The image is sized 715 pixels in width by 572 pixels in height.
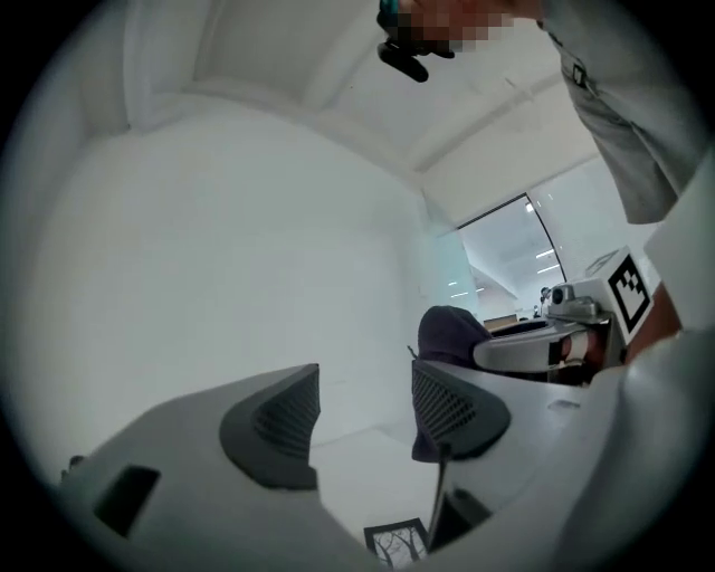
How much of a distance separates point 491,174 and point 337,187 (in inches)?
64.11

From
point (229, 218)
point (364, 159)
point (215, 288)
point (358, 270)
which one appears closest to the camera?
point (215, 288)

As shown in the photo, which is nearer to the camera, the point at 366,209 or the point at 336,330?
the point at 336,330

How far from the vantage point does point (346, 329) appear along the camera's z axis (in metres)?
0.701

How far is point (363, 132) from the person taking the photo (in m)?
1.353

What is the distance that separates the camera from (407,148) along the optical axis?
146.3cm

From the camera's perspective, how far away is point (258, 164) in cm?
68.5

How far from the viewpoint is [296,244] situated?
2.269ft

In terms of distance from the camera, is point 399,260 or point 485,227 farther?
point 485,227

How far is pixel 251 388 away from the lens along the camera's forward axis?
53 mm

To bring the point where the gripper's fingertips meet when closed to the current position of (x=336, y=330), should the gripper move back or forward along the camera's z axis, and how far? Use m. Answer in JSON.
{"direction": "forward", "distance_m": 0.565}

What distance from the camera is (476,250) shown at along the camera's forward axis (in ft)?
7.359

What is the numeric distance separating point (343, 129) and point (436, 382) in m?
1.830

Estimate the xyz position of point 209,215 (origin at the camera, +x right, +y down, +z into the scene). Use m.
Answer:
(-0.599, -0.276, 0.511)

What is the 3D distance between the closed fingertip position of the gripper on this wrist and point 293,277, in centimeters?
60.4

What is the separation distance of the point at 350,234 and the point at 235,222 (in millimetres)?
545

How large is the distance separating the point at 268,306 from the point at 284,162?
79.8 cm

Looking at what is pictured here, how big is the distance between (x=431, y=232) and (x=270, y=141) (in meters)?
1.380

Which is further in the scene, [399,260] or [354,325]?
[399,260]

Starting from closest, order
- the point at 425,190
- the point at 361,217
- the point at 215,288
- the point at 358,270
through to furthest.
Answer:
the point at 215,288, the point at 358,270, the point at 361,217, the point at 425,190

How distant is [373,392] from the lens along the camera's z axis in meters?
0.666

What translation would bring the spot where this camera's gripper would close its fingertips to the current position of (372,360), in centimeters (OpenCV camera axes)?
(4.9, 28.9, 60.7)

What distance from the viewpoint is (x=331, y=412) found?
548 mm

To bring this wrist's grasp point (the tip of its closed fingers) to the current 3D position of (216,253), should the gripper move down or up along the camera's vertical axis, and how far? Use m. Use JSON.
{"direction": "up", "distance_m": 0.168}

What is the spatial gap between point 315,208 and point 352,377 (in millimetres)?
808

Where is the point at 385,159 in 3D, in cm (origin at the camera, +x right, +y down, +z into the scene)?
(25.1, -121.0, 139.9)

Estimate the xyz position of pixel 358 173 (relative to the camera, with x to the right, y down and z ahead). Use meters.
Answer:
(-0.014, -0.797, 1.086)
